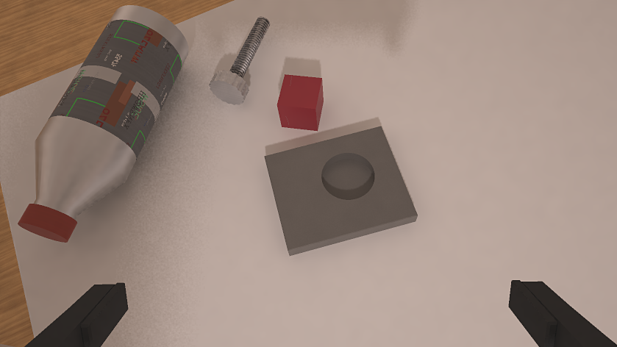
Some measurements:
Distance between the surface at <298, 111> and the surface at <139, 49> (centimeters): 11.9 centimetres
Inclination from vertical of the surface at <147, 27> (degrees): 62°
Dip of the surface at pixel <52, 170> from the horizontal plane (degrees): 27°
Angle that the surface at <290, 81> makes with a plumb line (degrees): 90°
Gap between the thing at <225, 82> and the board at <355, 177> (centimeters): 5.3 centimetres
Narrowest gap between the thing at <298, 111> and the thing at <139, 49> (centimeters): 8.3 centimetres
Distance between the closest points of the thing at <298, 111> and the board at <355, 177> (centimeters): 1.6 centimetres
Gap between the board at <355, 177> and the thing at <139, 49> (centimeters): 8.5 centimetres
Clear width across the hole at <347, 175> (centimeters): 3.7 centimetres
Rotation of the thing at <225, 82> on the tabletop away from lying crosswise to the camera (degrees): 71°
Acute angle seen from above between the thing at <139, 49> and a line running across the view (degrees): 76°
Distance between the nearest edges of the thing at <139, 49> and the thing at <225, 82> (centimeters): 2.7 centimetres
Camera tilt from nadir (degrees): 28°
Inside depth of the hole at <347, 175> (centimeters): 0.9 centimetres
